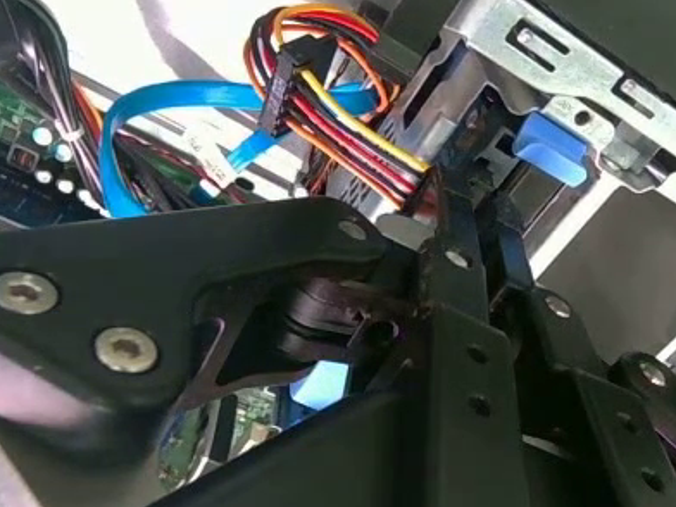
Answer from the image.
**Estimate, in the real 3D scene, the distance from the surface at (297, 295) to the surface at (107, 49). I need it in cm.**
About 23.1 cm, straight-line.

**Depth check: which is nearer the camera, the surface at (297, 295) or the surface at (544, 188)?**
the surface at (297, 295)

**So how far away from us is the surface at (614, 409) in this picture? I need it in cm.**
9.3 cm, roughly.

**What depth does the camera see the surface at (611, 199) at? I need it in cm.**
Roughly 25.2 cm.

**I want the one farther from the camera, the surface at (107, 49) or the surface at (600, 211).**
The farther one is the surface at (107, 49).

